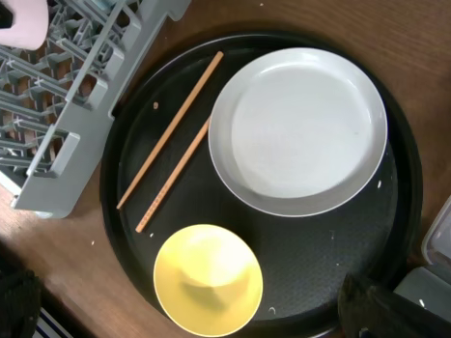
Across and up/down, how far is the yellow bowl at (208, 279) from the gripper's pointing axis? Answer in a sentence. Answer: The alignment correction needed for the yellow bowl at (208, 279) in the tool frame is 2.4 centimetres right and 20.5 centimetres down.
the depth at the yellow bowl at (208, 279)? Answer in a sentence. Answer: The camera's distance to the yellow bowl at (208, 279) comes out to 38.0 centimetres.
